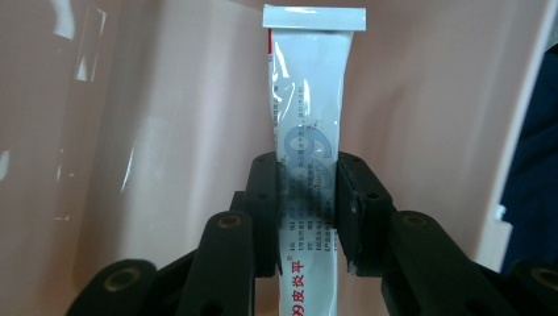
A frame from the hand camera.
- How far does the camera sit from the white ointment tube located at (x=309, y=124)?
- 0.094 m.
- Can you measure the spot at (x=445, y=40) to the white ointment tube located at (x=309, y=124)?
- It's about 0.071 m.
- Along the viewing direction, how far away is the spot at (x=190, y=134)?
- 0.181 m or so.
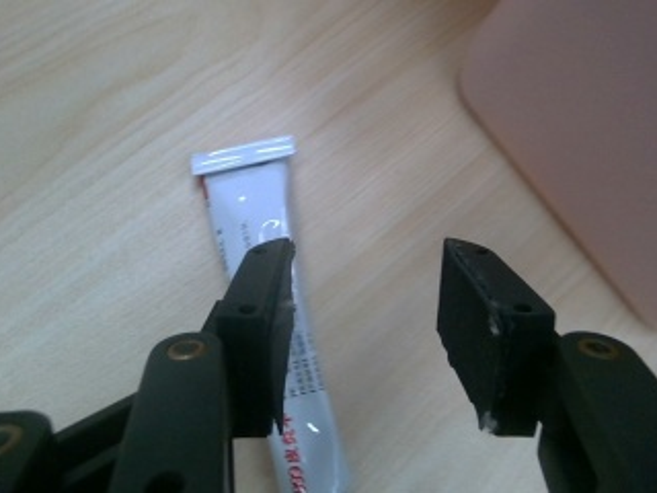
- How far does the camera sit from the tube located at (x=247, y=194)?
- 0.147 m.
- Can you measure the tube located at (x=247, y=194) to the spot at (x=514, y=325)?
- It's about 0.099 m.
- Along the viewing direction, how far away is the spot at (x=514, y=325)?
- 0.072 m or so.
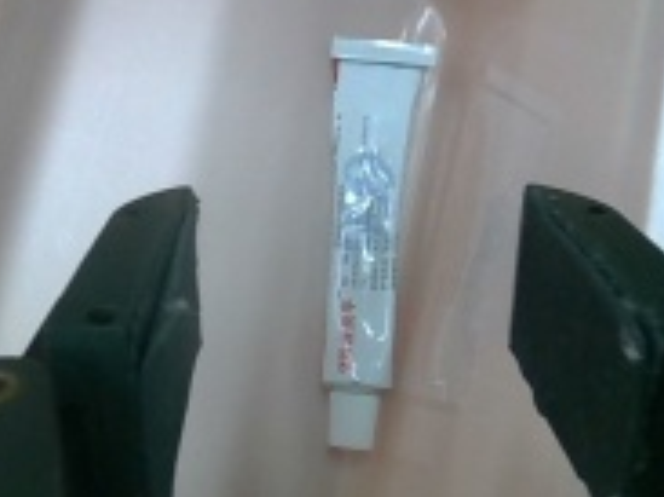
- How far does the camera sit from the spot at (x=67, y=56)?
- 0.238 m.
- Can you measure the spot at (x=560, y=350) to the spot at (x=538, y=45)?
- It's about 0.138 m.
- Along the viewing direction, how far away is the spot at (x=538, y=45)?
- 0.208 m or so.
